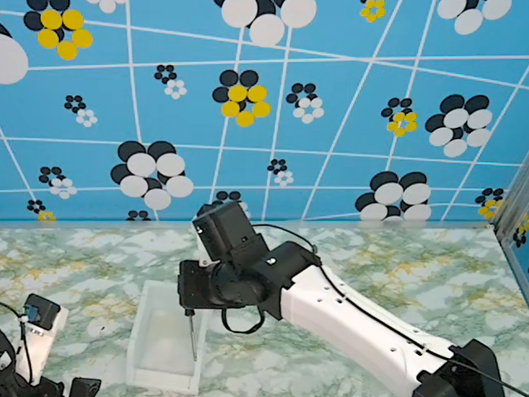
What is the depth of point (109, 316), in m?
1.085
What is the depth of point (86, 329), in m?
1.069
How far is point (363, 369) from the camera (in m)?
1.015
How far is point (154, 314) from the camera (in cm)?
107.8
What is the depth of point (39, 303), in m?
0.641
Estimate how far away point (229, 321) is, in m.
1.080
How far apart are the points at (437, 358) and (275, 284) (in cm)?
18.0
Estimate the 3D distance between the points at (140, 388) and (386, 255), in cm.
55.5
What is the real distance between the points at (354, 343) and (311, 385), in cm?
41.4
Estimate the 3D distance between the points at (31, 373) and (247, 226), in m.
0.305
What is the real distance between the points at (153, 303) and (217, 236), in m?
0.319
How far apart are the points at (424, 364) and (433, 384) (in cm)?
2.6
